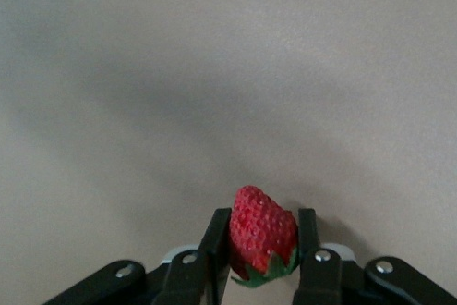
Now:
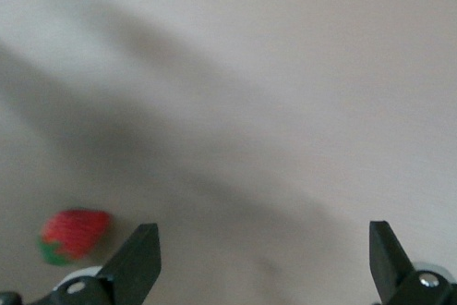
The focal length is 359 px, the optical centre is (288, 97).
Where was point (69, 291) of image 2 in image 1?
on the gripper
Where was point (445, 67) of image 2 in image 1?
out of view
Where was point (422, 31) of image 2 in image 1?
out of view
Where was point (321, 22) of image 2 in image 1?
out of view
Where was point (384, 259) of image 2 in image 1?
on the gripper
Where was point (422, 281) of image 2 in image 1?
on the gripper
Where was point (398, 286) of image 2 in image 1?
on the gripper
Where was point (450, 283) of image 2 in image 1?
on the gripper
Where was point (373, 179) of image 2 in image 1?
out of view
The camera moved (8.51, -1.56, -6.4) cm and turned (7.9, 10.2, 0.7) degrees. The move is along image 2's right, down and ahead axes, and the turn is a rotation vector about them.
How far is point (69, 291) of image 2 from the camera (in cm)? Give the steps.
Same point in image 1: it moves with the camera, so can't triangulate
Estimated depth ≈ 10.1 cm
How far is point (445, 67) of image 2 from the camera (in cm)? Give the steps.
Same point in image 1: out of view, so can't triangulate
Estimated depth ≈ 23.3 cm
